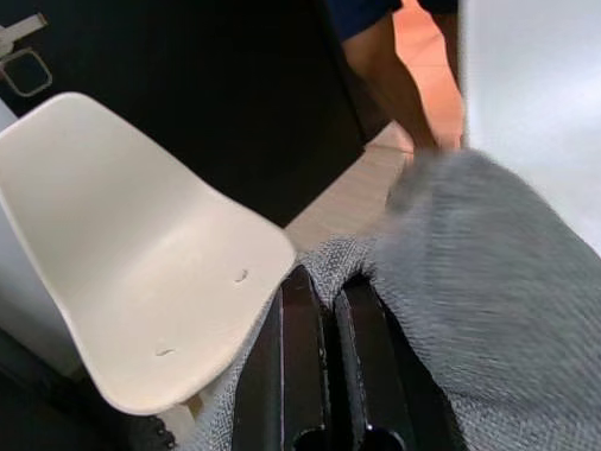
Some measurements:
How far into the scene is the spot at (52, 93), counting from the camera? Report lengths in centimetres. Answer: The spot at (52, 93) has a depth from the camera of 97.1 centimeters.
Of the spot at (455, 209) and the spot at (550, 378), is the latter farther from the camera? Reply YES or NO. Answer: NO
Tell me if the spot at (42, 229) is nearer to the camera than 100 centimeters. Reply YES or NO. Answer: YES
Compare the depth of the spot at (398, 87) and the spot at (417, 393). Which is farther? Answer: Of the spot at (398, 87) and the spot at (417, 393), the more remote from the camera is the spot at (398, 87).
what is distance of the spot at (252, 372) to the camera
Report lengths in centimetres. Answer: In this image, the depth of the spot at (252, 372) is roughly 7.5 centimeters.
